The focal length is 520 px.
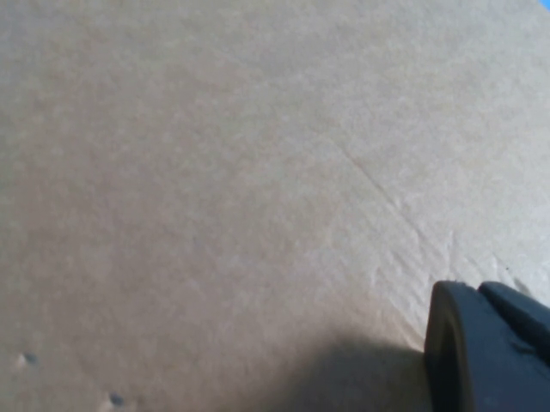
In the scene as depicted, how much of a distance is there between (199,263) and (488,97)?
129 millimetres

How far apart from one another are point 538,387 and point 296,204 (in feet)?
0.222

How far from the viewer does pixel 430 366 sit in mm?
115

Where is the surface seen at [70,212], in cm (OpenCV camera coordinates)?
(-4.1, 0.0, 10.8)

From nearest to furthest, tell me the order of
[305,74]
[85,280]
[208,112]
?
[85,280]
[208,112]
[305,74]

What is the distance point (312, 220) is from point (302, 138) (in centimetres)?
2.6

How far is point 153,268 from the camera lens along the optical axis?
0.107m

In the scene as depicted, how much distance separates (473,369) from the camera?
82 millimetres

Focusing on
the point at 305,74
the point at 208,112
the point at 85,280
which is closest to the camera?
the point at 85,280

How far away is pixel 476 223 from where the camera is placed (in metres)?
0.148

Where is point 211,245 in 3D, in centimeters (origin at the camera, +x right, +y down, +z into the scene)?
(-1.3, 0.7, 11.5)

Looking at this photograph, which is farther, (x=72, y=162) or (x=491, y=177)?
(x=491, y=177)

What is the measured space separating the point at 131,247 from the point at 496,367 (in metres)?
0.071

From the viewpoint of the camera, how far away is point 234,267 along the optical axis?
0.373 feet

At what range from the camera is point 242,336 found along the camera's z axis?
0.106 meters

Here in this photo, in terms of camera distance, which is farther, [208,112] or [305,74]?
[305,74]

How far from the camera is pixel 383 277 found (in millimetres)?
127

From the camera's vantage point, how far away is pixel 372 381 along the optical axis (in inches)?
4.36

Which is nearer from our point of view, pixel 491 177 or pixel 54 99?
pixel 54 99

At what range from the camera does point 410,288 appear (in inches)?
5.02

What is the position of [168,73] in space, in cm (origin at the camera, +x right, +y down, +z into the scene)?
(-2.7, -3.7, 13.8)
